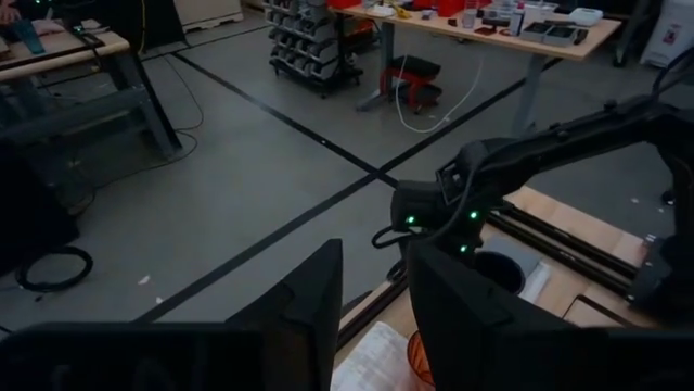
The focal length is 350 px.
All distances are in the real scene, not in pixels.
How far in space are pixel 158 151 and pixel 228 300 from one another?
1640 mm

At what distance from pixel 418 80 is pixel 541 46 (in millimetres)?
1294

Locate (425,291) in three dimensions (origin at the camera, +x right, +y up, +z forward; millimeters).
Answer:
(20, -24, 90)

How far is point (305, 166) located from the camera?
2596 millimetres

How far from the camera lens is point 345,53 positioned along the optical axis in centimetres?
351.7

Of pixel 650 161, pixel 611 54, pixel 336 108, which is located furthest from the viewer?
pixel 611 54

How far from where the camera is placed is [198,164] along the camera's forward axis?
8.701ft

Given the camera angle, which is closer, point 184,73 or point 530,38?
point 530,38

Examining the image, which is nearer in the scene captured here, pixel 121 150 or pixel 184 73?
pixel 121 150

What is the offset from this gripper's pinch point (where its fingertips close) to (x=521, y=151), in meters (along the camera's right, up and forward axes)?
(0.203, 0.078, 0.323)

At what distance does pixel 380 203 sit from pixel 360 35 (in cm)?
239.4

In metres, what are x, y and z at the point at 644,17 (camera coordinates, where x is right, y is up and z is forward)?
(3.169, 1.937, 3.732)

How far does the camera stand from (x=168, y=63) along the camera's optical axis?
4.322 m

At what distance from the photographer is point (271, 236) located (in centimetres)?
206.8

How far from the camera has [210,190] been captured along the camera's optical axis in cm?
241.0

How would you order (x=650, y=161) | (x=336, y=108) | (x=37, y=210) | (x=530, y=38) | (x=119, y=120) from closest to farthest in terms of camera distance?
(x=37, y=210)
(x=530, y=38)
(x=650, y=161)
(x=119, y=120)
(x=336, y=108)

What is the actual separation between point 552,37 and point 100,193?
3071 mm

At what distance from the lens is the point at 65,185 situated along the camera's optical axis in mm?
2462

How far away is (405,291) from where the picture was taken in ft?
2.278

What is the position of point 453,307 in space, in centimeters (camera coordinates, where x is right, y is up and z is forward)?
(2.2, -2.3, 7.3)

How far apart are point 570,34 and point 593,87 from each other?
173.2cm

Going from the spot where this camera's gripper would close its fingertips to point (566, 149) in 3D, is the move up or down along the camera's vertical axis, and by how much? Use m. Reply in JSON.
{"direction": "up", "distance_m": 0.078}

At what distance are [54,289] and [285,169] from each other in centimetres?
147.7

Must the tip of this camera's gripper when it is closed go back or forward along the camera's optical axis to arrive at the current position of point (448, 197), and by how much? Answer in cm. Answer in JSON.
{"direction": "forward", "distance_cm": 35.6}

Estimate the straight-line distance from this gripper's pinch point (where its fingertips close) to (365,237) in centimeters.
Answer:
192.9

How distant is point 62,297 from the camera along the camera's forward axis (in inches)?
70.33

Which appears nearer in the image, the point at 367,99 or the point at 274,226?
the point at 274,226
